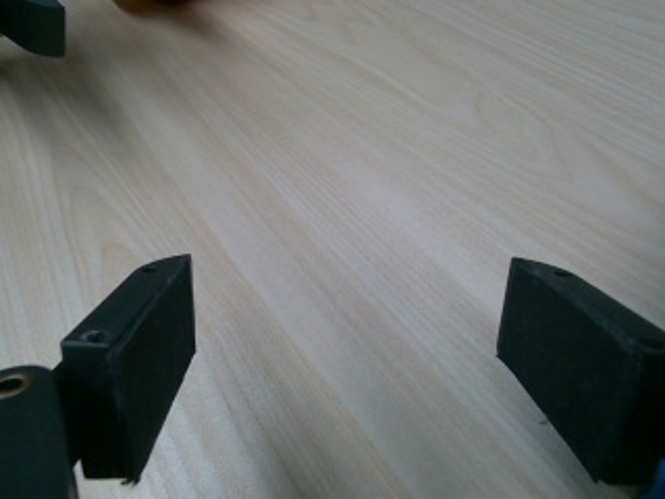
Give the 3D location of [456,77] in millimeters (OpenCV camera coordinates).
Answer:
(62, -86, 232)

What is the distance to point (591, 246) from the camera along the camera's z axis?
0.165 metres

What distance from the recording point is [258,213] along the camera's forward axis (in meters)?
0.181

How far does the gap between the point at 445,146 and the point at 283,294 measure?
99mm

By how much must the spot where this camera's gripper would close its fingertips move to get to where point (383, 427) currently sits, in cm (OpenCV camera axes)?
(1.3, 4.2, 1.7)

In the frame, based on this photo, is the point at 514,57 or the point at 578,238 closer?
the point at 578,238

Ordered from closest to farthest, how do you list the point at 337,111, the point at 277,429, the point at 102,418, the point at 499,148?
1. the point at 102,418
2. the point at 277,429
3. the point at 499,148
4. the point at 337,111

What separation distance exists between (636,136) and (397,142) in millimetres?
100

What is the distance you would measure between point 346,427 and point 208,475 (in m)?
0.041

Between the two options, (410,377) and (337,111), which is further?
(337,111)

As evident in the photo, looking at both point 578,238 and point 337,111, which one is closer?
point 578,238

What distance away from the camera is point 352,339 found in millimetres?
147

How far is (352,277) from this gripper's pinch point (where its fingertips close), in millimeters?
49

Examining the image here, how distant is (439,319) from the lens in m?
0.150

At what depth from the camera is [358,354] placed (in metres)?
0.143

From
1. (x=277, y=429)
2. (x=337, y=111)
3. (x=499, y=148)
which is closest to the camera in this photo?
(x=277, y=429)

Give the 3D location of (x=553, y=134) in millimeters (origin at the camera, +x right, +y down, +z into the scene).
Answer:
(96, -50, 202)

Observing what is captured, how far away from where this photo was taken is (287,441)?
0.128m

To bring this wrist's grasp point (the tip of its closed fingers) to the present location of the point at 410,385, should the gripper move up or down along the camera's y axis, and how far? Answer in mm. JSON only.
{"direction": "down", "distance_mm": 32}

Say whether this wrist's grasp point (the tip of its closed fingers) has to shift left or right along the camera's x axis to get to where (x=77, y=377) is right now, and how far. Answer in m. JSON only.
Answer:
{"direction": "left", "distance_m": 0.038}

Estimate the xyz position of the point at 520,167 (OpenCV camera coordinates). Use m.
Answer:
(0.077, -0.034, 0.190)

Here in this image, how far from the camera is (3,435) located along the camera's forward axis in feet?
0.164

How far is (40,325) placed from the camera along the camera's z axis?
153 millimetres

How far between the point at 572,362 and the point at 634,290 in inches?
3.68

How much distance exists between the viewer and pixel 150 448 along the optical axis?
0.075m

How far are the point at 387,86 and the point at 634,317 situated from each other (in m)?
0.182

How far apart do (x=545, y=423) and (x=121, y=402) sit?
0.374 feet
